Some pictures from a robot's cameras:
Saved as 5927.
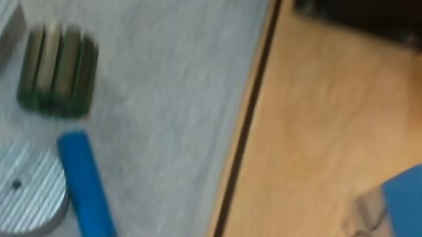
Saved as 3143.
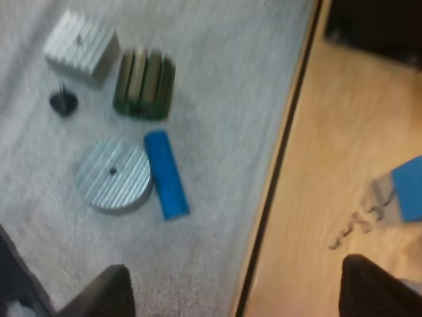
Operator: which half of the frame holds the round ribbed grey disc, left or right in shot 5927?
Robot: left
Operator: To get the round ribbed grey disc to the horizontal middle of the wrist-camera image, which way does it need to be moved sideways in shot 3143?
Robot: right
